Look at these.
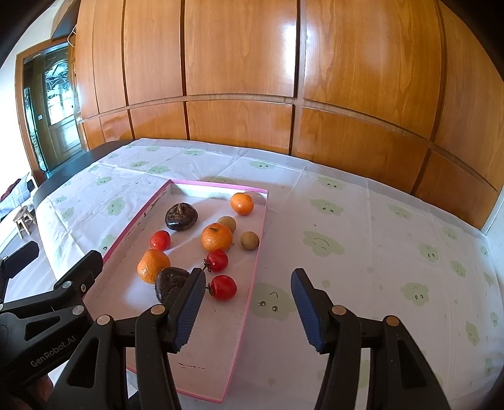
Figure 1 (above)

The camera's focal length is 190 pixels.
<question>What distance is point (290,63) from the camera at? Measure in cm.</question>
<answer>35.7</answer>
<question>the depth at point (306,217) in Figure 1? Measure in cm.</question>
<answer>31.6</answer>
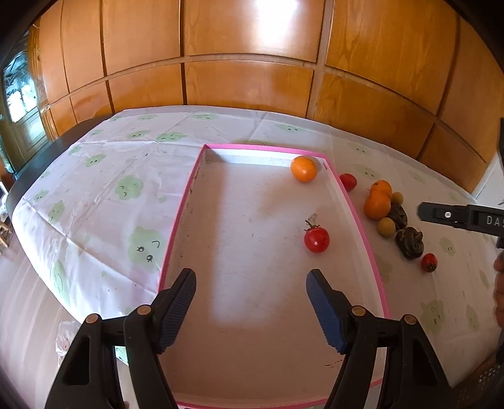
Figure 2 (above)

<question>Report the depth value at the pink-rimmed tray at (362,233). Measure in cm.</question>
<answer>18.1</answer>
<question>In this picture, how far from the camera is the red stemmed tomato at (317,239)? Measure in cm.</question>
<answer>17.9</answer>
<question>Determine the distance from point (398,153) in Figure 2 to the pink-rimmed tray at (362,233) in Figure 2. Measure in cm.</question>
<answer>42.3</answer>
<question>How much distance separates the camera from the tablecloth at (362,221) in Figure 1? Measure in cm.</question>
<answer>31.1</answer>
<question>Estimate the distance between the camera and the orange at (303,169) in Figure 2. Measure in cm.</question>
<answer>24.7</answer>
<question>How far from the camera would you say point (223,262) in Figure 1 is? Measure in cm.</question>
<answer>21.7</answer>
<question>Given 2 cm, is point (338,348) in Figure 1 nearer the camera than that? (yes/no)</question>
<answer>No</answer>
